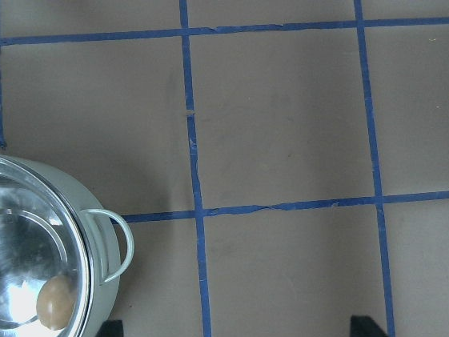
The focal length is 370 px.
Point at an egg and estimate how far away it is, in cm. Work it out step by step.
Pixel: (56, 298)
Edge pixels: (47, 327), (64, 275)
Size in pixels = sqrt((64 - 47)^2 + (327 - 275)^2) = 55 px
Physical size ≈ 5.5 cm
Depth = focal length * physical size / size in pixels = 370 * 5.5 / 55 = 37.0 cm
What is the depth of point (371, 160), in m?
0.487
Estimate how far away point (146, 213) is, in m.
0.471
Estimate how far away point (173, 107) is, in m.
0.480
